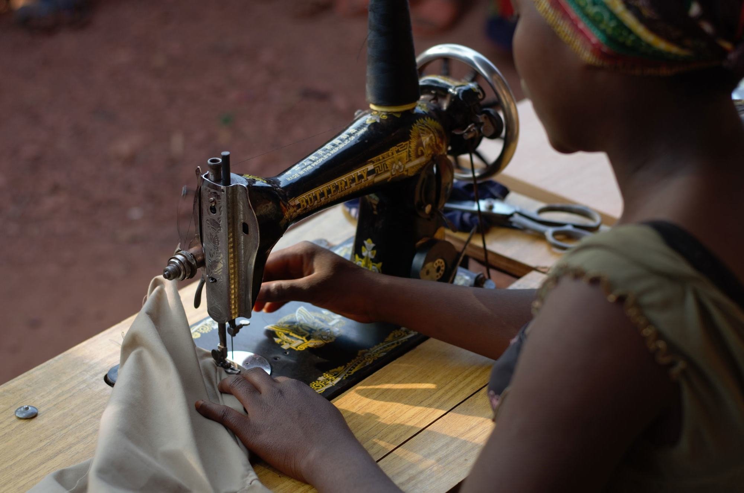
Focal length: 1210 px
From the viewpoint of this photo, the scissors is one hundred forty-eight centimetres away.
